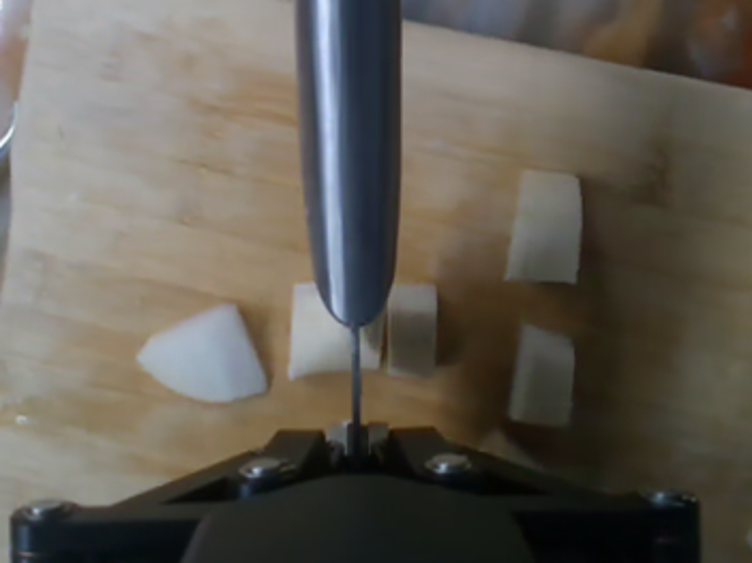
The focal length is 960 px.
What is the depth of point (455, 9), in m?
0.311
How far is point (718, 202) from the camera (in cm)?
28.6
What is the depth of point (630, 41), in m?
0.303
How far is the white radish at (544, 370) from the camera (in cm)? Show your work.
Actual size ≈ 2.7 cm
Edge pixels: (538, 424), (549, 333)
Size in the image = √((549 - 538)² + (424 - 333)²) = 92 px
Depth = focal length · actual size / size in the image = 960 · 2.7 / 92 = 28.2 cm
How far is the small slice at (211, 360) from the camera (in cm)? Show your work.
Actual size ≈ 3.3 cm
Edge pixels: (161, 380), (251, 345)
Size in the image = √((251 - 161)² + (380 - 345)²) = 97 px
Depth = focal length · actual size / size in the image = 960 · 3.3 / 97 = 32.7 cm
